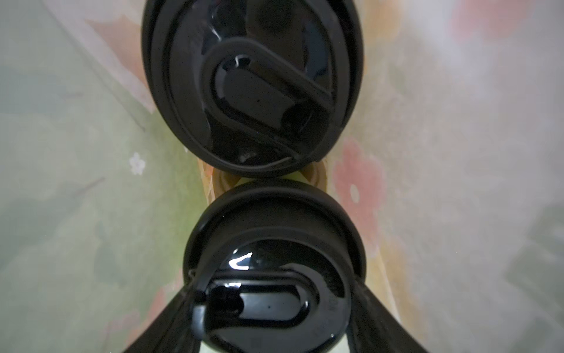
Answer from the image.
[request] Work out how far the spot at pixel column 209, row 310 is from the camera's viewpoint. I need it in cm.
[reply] 7.4
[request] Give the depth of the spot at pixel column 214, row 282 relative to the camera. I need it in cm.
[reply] 7.1
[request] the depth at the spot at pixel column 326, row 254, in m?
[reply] 0.070
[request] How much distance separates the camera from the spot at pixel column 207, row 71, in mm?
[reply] 72
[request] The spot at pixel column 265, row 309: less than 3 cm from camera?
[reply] no
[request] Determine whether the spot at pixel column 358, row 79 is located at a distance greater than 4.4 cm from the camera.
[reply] yes
